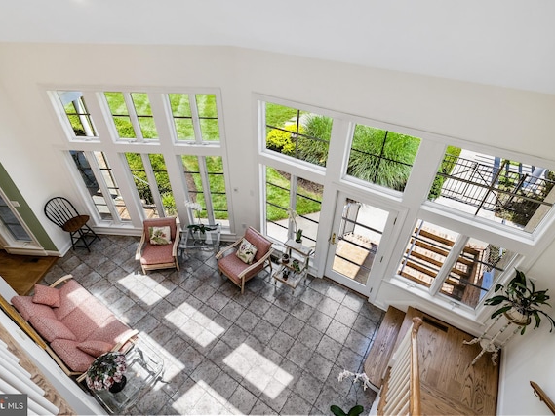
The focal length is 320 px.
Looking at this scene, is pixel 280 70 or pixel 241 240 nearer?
pixel 280 70

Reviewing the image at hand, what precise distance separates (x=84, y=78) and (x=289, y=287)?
4972 mm

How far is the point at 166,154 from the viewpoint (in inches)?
228

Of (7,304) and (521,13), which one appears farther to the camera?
(7,304)

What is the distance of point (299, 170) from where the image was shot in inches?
206

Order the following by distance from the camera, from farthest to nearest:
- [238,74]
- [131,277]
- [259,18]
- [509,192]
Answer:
[131,277], [238,74], [509,192], [259,18]

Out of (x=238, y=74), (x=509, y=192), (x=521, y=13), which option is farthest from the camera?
(x=238, y=74)

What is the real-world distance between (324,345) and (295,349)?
1.60ft

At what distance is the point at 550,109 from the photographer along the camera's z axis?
309 cm

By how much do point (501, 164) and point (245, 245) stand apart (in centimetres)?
414

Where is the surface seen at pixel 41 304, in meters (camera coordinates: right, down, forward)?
(-3.66, 1.50, 4.87)

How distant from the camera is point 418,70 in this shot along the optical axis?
3.40m

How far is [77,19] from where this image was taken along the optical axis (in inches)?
154

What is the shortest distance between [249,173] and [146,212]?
109 inches

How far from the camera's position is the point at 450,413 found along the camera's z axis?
3.62 m

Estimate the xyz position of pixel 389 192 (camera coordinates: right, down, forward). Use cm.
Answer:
(163, -23, 466)

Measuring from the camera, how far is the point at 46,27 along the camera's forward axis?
4169mm

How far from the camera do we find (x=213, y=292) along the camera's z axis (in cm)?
593

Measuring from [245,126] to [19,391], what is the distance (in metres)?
4.23

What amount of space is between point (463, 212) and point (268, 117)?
10.4 ft

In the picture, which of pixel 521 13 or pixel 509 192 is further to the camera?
pixel 509 192

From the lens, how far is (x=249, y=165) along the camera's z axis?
566 cm

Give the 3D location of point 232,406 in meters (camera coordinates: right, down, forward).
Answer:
(-0.63, 2.79, 4.44)
